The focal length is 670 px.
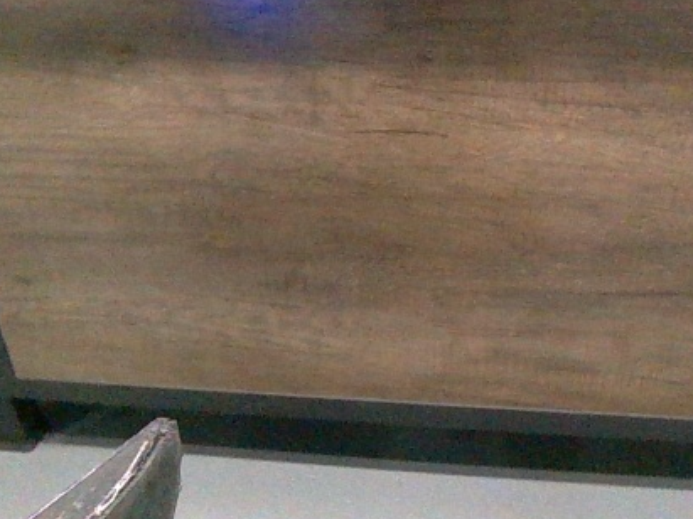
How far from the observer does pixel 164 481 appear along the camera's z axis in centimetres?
9.4

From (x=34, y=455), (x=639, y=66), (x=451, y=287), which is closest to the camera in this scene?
(x=639, y=66)

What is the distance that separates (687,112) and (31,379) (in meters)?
0.69

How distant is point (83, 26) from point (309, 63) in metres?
0.18

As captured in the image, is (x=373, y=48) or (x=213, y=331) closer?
(x=373, y=48)

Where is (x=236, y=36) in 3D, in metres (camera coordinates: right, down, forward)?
(-0.082, -0.168, 0.522)

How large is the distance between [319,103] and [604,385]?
37.8 cm

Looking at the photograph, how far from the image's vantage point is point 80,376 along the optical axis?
726 mm

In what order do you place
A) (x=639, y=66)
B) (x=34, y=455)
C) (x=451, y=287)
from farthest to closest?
(x=34, y=455) → (x=451, y=287) → (x=639, y=66)

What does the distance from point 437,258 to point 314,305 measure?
127mm

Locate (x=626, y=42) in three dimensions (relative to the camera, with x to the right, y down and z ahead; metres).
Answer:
(0.203, -0.157, 0.479)

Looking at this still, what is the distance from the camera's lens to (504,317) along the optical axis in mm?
610

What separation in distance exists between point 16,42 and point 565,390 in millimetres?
568

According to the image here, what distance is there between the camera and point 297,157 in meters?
0.56

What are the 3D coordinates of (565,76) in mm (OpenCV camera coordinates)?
(164, -136, 497)

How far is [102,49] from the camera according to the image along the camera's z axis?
54.2 centimetres

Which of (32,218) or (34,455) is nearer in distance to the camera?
(32,218)

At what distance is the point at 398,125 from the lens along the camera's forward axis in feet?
1.75

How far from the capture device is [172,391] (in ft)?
2.35

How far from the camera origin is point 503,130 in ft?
1.71

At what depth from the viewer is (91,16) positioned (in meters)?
0.53

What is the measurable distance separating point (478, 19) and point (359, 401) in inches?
15.23

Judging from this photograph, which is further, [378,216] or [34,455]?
[34,455]
